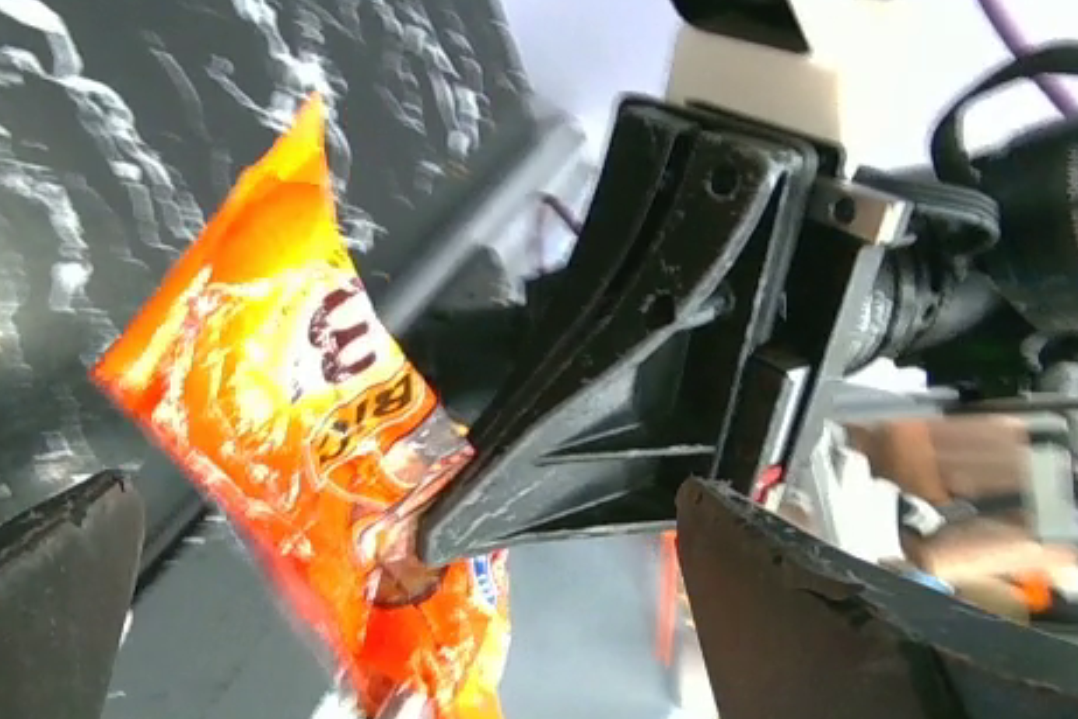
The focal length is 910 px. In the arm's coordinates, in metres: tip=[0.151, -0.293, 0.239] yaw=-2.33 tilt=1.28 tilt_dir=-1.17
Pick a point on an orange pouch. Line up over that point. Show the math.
Orange pouch: pixel (260, 365)
Where the gripper would land: (258, 504)
Offset right in the picture ≈ -0.013 m
Offset up in the picture ≈ 0.024 m
Picture right, in the arm's axes = (cos(yaw), sin(yaw)) = (cos(-2.33), sin(-2.33)) = (-0.688, -0.725)
Picture up, in the arm's axes = (-sin(yaw), cos(yaw)) = (0.725, -0.688)
Move = offset right * picture right + offset up * picture up = -0.013 * (-0.688, -0.725) + 0.024 * (0.725, -0.688) = (0.026, -0.007) m
Target = tip + move = (0.151, -0.293) + (0.026, -0.007) = (0.177, -0.300) m
Distance to move = sqrt(0.026^2 + (-0.007)^2) = 0.027 m
Already lined up (within 0.02 m)? 0.027 >= 0.02, so no
